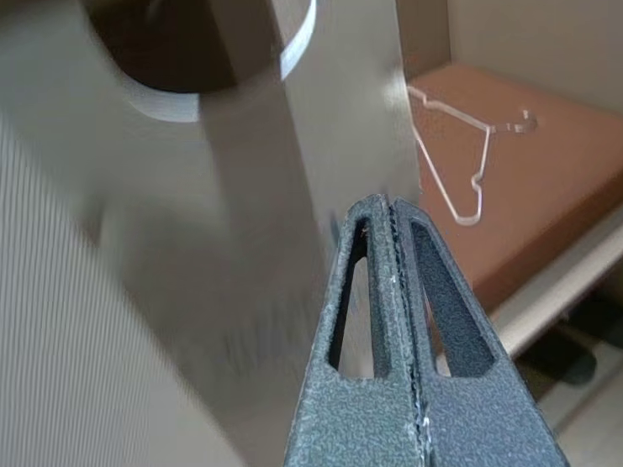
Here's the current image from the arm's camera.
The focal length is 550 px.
How far away from the viewer does the point at (433, 130) sit? No need to be exact.
888 millimetres
Depth to the point at (523, 339), please. No need to be exact.
675 millimetres
Work out how far the point at (261, 177) is from the camera's viewpoint. No need to be exact.
149 millimetres
Which object, the point at (293, 275) or the point at (608, 304), has more distance to the camera?
the point at (608, 304)
